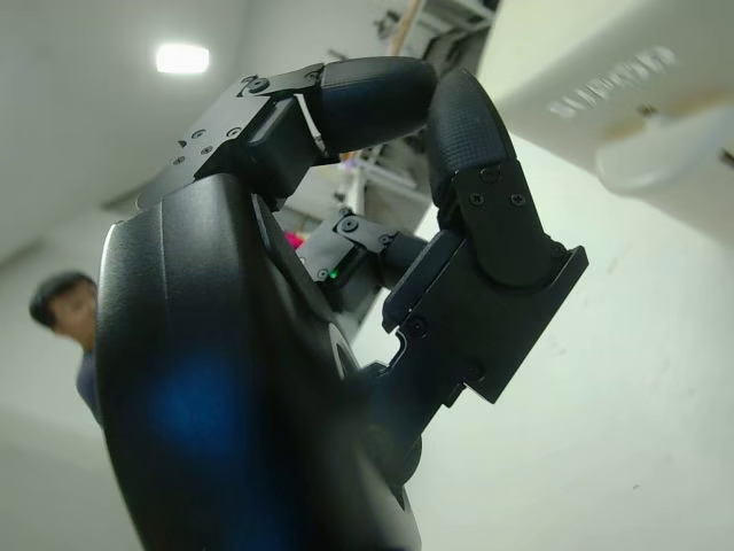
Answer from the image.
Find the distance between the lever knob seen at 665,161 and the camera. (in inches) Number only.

3.5

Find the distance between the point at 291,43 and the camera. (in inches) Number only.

120.1

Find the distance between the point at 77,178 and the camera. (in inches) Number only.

91.9

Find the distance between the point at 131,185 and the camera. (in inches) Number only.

106.5

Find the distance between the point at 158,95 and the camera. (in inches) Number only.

102.5

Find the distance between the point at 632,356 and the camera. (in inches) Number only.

8.0

